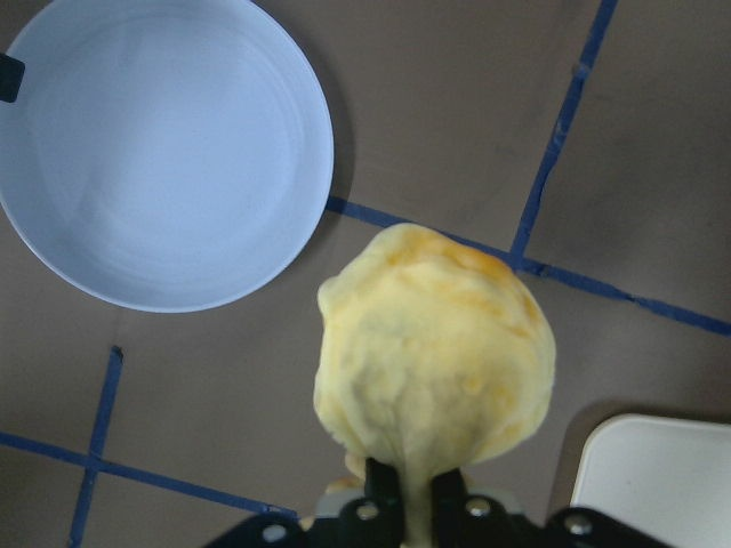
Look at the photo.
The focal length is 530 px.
Query: Out of the bread at (435, 341) and the plate at (159, 148), which is closer in?
Result: bread
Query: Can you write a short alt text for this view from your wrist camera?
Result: A robot gripper and a soft yellowish, bread-like item above a brown surface marked with blue tape, with a round pale dish nearby.
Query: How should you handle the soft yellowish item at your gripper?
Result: Use a light grip and move it slowly so that it isn't squashed or torn.
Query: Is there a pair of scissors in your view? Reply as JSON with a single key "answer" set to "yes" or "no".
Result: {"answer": "no"}
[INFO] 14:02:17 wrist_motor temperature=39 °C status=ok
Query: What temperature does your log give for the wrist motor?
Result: 39 °C
Query: The spot at (593, 203) and the spot at (482, 433): which of them is farther from the lens?
Result: spot at (593, 203)
